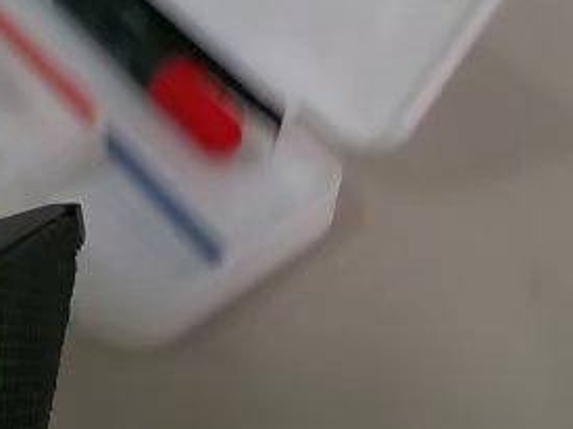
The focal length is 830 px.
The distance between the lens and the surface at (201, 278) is 233 millimeters.
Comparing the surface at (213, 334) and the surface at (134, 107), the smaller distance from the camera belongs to the surface at (213, 334).
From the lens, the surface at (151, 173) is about 257 millimeters away.
